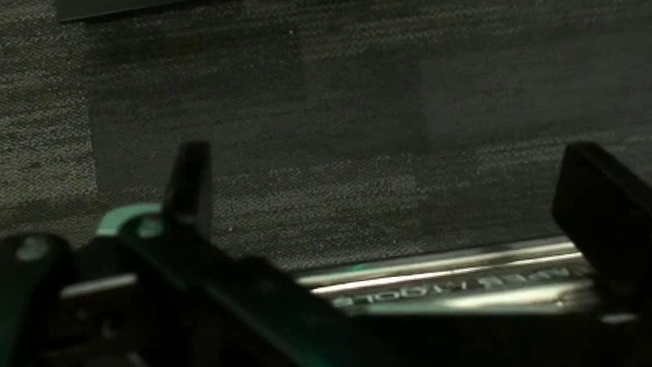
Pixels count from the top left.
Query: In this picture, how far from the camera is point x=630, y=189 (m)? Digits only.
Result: 0.138
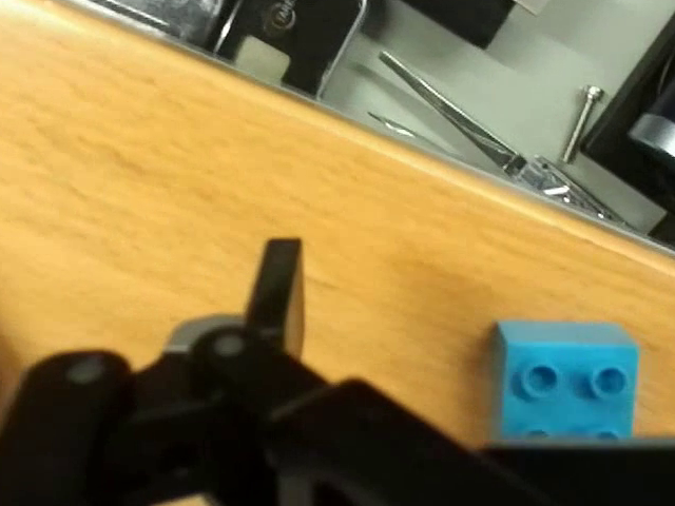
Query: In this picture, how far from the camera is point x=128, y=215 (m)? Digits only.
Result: 0.211
